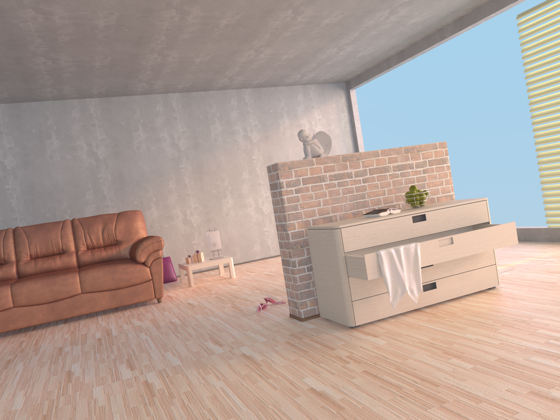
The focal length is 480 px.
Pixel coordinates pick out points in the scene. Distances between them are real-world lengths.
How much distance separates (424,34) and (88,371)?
504 cm

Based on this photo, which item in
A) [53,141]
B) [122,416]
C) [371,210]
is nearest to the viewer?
[122,416]

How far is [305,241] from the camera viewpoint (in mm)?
3226

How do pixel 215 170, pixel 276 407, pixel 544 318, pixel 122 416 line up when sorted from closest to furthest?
pixel 276 407
pixel 122 416
pixel 544 318
pixel 215 170

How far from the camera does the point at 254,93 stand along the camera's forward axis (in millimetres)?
7032

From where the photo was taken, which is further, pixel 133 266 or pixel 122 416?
pixel 133 266

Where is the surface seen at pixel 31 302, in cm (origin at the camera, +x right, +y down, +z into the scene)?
(-220, 81, 429)

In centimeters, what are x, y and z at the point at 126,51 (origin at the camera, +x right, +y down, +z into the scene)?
(-149, -154, 470)

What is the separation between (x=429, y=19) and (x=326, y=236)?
3422mm

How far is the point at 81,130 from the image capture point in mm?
6137

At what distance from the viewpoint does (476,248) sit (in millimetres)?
2915

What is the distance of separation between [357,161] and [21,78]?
3.74 m

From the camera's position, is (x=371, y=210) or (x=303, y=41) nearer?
(x=371, y=210)

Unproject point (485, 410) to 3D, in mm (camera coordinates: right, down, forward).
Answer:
(698, 679, 1644)

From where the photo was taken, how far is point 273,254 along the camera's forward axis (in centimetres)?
704

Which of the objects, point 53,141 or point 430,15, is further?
point 53,141

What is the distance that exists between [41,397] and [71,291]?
80.4 inches

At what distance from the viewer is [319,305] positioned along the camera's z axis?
3167 millimetres

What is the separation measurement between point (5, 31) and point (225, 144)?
334cm

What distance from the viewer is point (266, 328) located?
3.16 meters

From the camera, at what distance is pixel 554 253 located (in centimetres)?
411

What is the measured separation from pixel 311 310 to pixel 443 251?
0.94 metres

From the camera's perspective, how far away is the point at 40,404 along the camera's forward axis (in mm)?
2391
